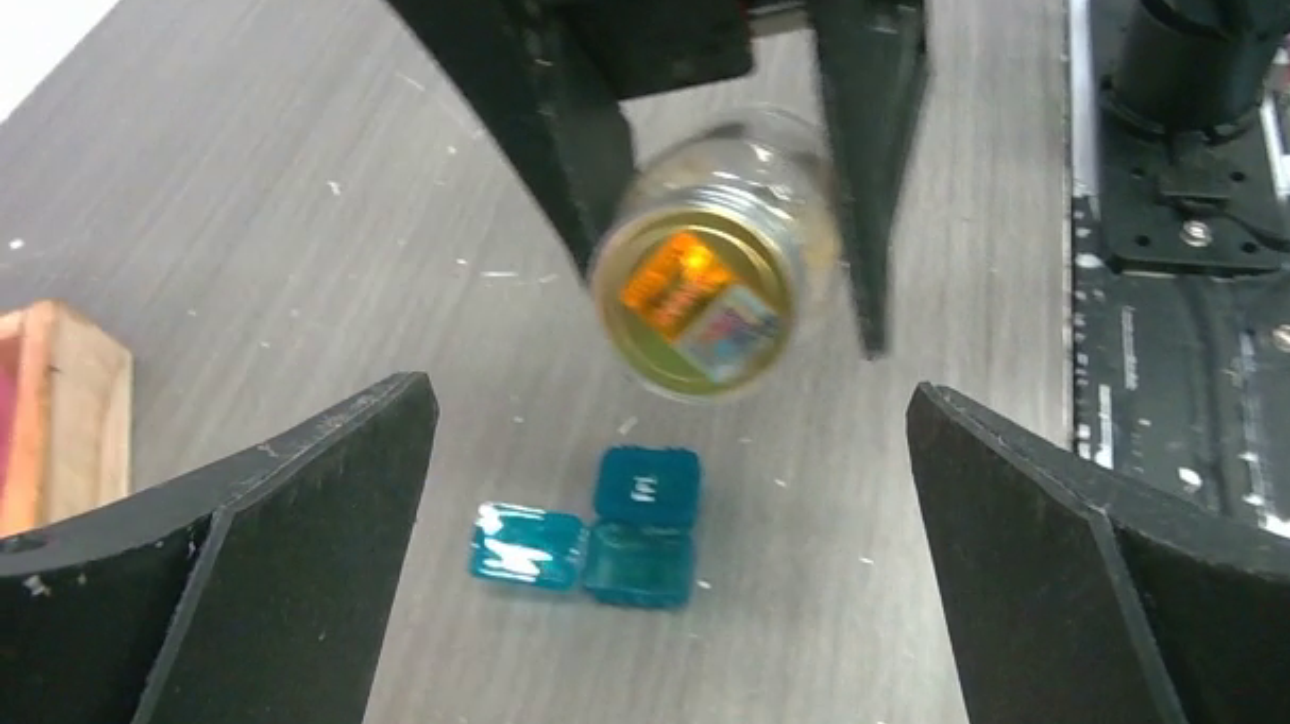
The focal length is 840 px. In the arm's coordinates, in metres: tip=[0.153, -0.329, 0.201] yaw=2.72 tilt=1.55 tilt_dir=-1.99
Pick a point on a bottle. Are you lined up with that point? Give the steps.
Bottle: pixel (715, 264)
Where the gripper would land if lowered straight down: (778, 664)
Offset right in the image: about 0.011 m (as if seen from straight overhead; perspective puts the point's pixel left of the landing spot)
Offset up in the image: about 0.017 m
Image right, in the arm's axes = (cos(yaw), sin(yaw)) = (cos(2.72), sin(2.72)) = (-0.912, 0.409)
Image up, in the arm's axes = (-sin(yaw), cos(yaw)) = (-0.409, -0.912)
Move = offset right * image right + offset up * image up = 0.011 * (-0.912, 0.409) + 0.017 * (-0.409, -0.912) = (-0.017, -0.011) m
Goal = tip + move = (0.153, -0.329) + (-0.017, -0.011) = (0.136, -0.340) m
Distance to move = sqrt((-0.017)^2 + (-0.011)^2) = 0.02025 m
Lined up (within 0.02 m)? 0.02025 >= 0.02, so no
